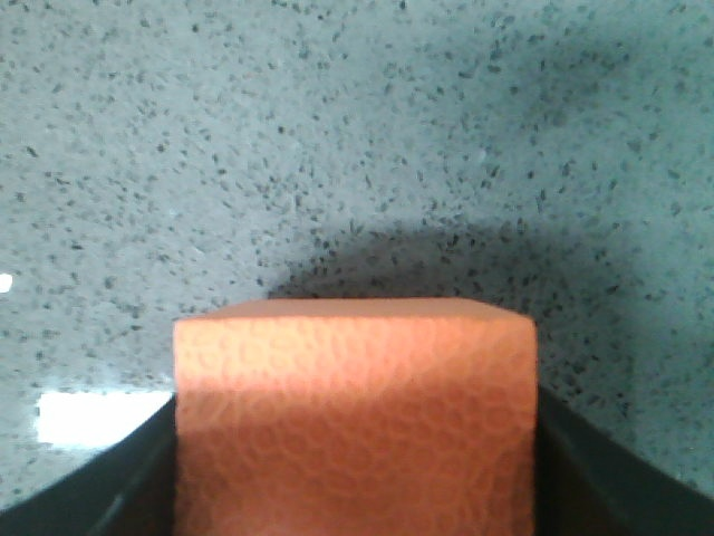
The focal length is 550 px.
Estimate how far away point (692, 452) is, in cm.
15.1
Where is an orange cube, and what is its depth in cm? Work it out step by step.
Location: (354, 413)
Edges: (176, 417), (536, 417)
Span in the image = 536 - 176 = 360 px
Actual span ~ 5.9 cm
Distance from the camera = focal length * actual span / span in the image = 550 * 5.9 / 360 = 9.0 cm
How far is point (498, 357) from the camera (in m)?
0.091
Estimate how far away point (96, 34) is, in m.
0.162
